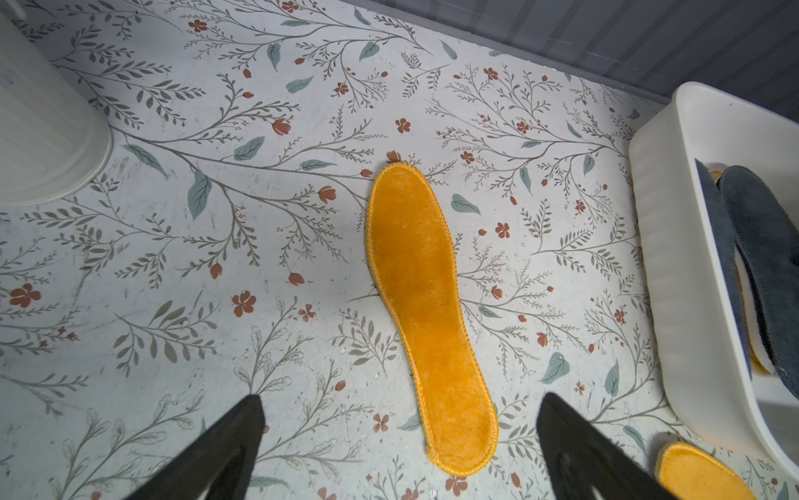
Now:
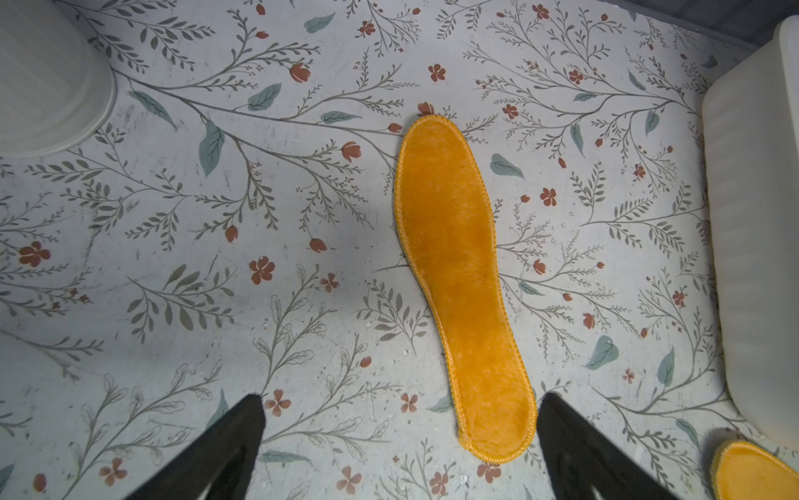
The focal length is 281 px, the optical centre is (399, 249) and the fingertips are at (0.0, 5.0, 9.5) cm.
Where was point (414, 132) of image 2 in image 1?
[383, 177]
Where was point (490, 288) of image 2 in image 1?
[453, 313]
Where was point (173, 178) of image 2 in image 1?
[162, 221]
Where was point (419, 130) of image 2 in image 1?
[387, 176]
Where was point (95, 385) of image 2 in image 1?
[78, 419]
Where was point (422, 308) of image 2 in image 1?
[392, 334]
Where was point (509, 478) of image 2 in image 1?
[475, 490]
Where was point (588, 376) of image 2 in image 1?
[543, 390]
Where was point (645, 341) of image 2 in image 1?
[593, 355]
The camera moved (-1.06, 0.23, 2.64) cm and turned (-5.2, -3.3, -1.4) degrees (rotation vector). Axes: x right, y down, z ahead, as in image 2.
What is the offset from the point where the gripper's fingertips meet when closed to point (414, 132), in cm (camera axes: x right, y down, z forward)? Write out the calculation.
Match in image 1: (383, 177)
Lens distortion: small, but non-square pixels can throw off triangulation
Estimated depth ≈ 22.7 cm
Right of the camera ≈ 1.2 cm
Down from the camera ≈ -8.8 cm
Offset = (right, down, depth) − fingertips = (1.2, -8.8, 22.7) − (0.0, 5.0, 9.5) = (1.2, -13.8, 13.2) cm
If I closed now, would that point be between the fingertips? no
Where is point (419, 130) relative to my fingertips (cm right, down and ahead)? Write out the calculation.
Match in image 1: (387, 176)
Lens distortion: small, but non-square pixels can throw off triangulation
Estimated depth ≈ 22.8 cm
Right of the camera ≈ 1.6 cm
Down from the camera ≈ -9.0 cm
Offset = (right, down, depth) − fingertips = (1.6, -9.0, 22.8) − (0.0, 5.0, 9.5) = (1.6, -14.0, 13.3) cm
If I closed now, would that point be between the fingertips? no
